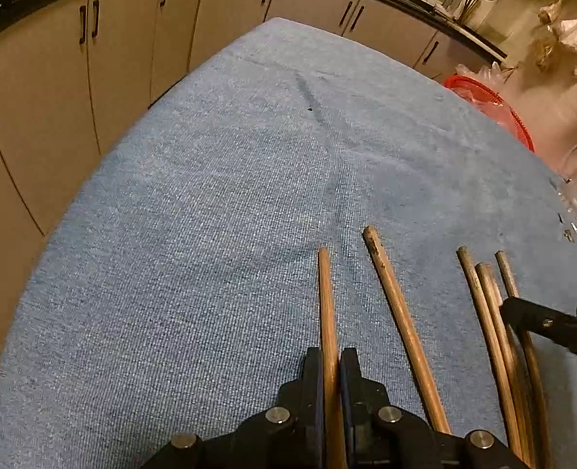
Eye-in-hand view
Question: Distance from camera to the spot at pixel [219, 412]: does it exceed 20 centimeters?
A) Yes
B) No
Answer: B

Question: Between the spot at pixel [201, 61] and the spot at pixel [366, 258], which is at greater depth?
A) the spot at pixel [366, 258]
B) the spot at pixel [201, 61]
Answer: B

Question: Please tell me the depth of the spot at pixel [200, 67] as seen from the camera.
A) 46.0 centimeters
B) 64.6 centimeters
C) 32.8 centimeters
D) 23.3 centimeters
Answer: D

